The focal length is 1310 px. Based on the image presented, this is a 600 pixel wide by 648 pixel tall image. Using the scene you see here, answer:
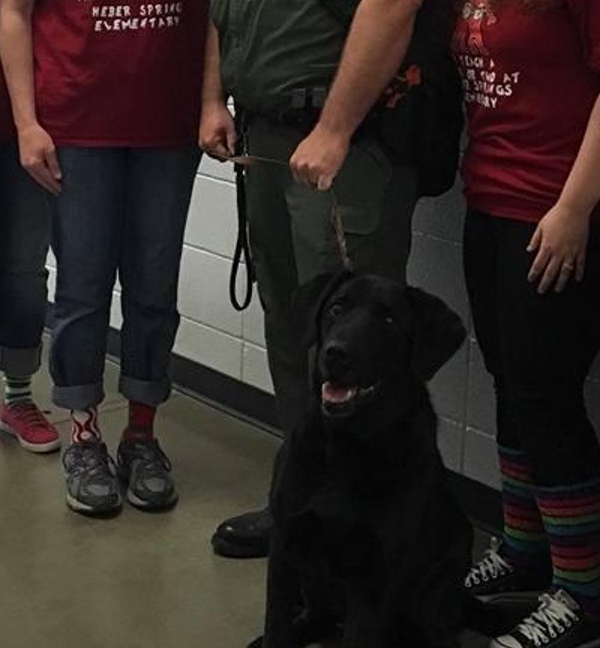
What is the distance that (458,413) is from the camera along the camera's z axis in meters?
2.80

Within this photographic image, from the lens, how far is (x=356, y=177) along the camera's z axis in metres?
2.30

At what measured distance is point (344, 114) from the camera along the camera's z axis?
2198mm

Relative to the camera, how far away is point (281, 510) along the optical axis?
6.80 feet

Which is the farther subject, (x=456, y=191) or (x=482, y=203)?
(x=456, y=191)

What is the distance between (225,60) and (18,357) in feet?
3.45

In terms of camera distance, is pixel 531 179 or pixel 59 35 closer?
pixel 531 179

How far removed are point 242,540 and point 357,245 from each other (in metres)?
0.70

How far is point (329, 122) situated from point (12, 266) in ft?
3.57

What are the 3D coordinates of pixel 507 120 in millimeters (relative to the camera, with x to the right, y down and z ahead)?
(348, -340, 2165)

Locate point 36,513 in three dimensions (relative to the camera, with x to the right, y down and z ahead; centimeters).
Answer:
(-55, 39, 281)

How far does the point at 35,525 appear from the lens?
2758mm

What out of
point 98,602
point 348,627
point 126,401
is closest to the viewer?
point 348,627

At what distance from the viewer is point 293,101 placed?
230 centimetres

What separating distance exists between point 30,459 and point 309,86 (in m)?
1.24

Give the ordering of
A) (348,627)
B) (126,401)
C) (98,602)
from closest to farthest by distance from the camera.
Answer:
(348,627), (98,602), (126,401)

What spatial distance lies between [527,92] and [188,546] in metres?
1.17

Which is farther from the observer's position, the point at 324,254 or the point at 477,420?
the point at 477,420

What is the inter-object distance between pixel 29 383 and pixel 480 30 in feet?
5.13

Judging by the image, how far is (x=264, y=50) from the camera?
2.31 metres

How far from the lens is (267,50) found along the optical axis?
2.31 meters

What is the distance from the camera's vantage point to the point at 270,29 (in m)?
2.29

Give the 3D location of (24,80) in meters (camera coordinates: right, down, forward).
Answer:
(-0.55, -0.49, 2.61)
